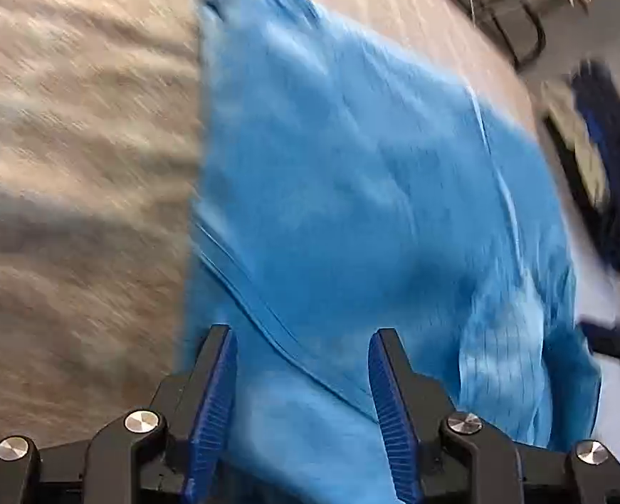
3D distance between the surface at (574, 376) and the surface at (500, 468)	25.2 centimetres
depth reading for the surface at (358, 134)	18.0 centimetres
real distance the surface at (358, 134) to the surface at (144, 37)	10.5 centimetres
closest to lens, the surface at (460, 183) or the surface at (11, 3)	the surface at (11, 3)
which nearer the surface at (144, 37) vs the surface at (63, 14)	the surface at (63, 14)
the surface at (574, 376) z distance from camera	26.1 centimetres
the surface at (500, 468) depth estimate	6.7 centimetres
